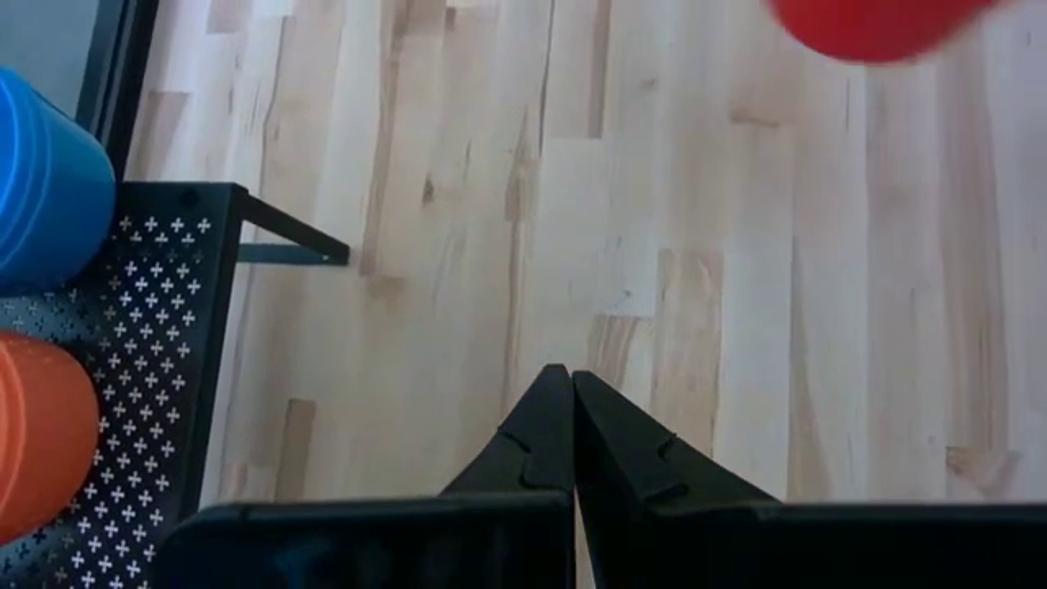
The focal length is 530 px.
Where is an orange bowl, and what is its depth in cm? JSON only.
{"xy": [49, 403], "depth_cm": 23.3}
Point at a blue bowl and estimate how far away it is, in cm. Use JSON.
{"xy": [56, 170], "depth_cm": 23.9}
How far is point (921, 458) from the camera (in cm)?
32.0
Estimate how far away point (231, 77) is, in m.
0.45
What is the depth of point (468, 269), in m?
0.39
